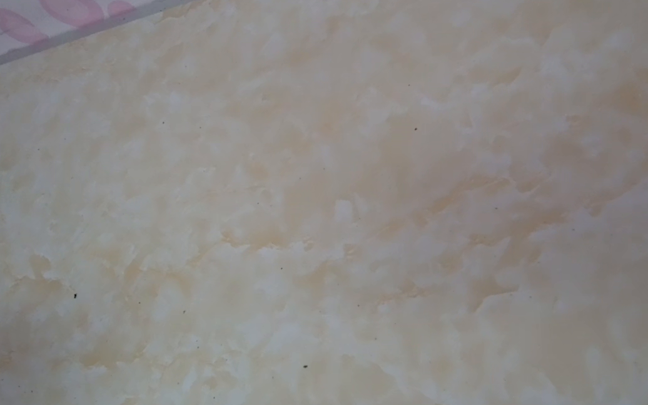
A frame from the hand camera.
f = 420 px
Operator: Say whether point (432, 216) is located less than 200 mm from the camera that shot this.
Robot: No.
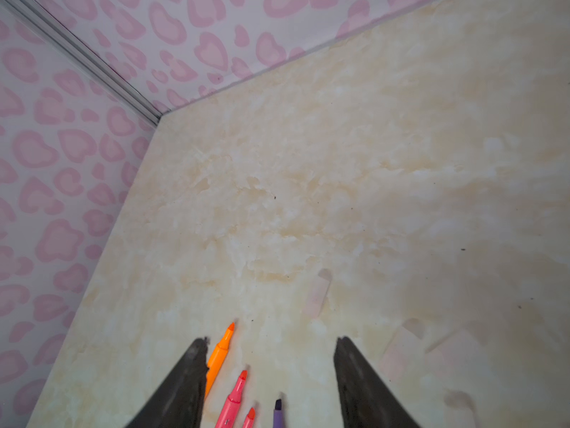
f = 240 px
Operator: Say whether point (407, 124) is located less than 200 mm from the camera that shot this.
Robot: No.
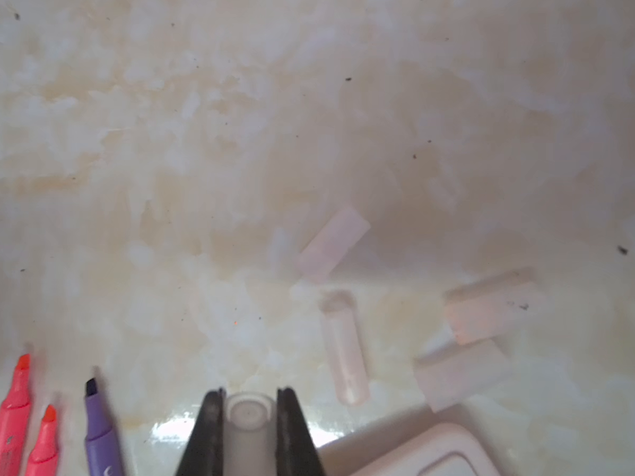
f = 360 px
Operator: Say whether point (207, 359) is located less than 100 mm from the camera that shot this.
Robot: No.
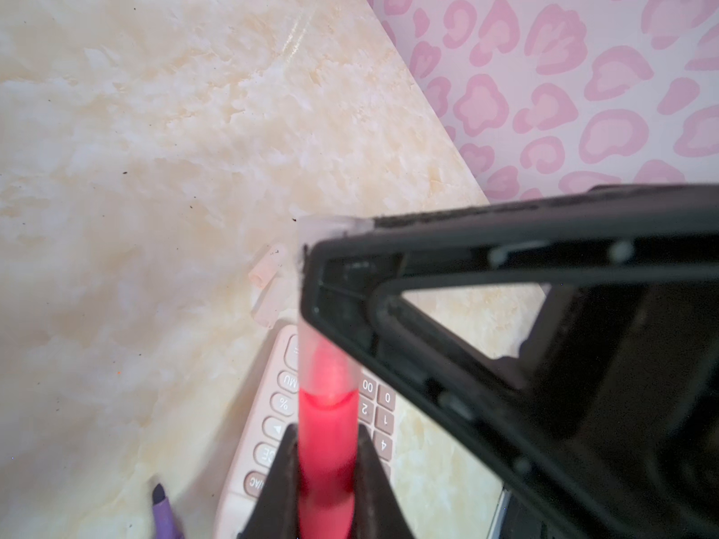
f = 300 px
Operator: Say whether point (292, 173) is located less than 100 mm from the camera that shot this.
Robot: No.
